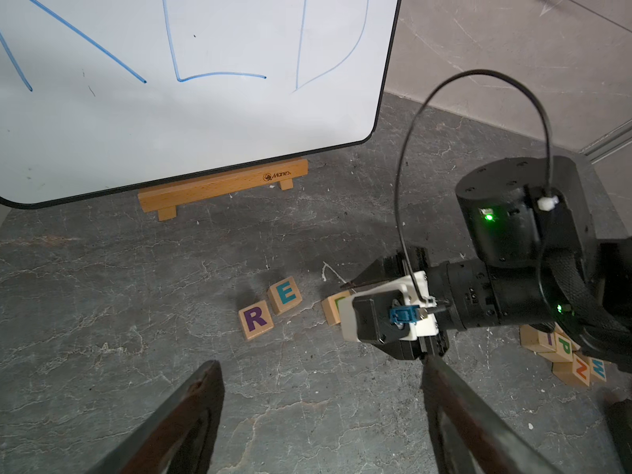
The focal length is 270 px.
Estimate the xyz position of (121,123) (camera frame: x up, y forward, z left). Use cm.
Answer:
(9.6, 23.9, 17.5)

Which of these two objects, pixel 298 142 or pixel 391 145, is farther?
pixel 391 145

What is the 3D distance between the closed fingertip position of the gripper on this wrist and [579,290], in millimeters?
186

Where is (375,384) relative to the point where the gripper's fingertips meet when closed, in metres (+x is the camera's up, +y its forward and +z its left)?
(-0.117, 0.224, -0.069)

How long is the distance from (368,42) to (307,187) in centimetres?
18.8

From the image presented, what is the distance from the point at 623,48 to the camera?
48.6 centimetres

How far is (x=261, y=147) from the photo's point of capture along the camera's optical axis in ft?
1.047

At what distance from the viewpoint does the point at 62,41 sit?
0.634 ft

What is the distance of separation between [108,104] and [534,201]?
339 millimetres

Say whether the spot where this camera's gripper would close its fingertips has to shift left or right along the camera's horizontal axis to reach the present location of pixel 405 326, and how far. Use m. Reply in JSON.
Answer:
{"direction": "right", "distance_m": 0.061}

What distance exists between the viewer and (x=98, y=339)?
0.265 meters

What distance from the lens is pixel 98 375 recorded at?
255mm

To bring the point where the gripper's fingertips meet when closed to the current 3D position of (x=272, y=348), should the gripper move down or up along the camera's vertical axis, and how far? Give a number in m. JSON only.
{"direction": "down", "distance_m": 0.070}

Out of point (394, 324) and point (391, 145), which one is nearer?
point (394, 324)

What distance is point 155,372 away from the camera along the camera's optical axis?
267 millimetres

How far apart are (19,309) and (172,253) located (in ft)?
0.434

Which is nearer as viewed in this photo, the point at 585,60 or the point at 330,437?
the point at 330,437

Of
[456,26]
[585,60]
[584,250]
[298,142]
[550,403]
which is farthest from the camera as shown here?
[585,60]

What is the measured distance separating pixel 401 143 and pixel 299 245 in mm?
292

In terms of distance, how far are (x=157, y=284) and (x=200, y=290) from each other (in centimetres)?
4.5

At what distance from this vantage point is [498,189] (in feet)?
0.598

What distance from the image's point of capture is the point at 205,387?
0.087 meters

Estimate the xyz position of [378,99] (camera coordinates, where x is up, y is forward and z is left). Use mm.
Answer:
(179, 360, -87)

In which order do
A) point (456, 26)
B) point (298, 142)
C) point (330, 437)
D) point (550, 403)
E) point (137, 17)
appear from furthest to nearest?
point (456, 26) → point (550, 403) → point (298, 142) → point (330, 437) → point (137, 17)

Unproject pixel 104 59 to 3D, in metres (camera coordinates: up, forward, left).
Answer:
(0.133, 0.209, 0.167)

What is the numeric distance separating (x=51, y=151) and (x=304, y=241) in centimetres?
26.0

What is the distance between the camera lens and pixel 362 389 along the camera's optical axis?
31.4 centimetres
